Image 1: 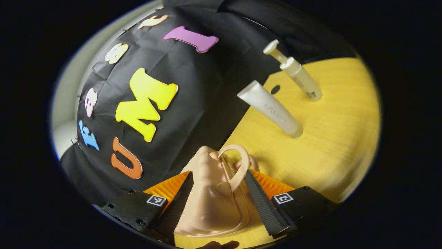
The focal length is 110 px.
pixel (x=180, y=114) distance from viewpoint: 45 cm
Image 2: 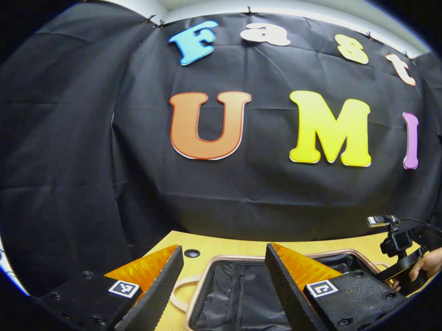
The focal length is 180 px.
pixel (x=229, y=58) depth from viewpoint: 55 cm
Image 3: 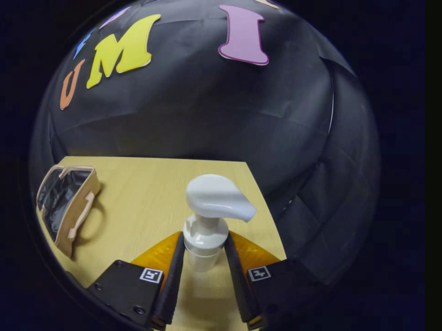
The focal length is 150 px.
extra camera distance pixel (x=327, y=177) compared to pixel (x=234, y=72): 16 cm
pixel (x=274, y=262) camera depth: 8 cm
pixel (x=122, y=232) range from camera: 23 cm
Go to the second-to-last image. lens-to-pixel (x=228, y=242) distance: 54 cm
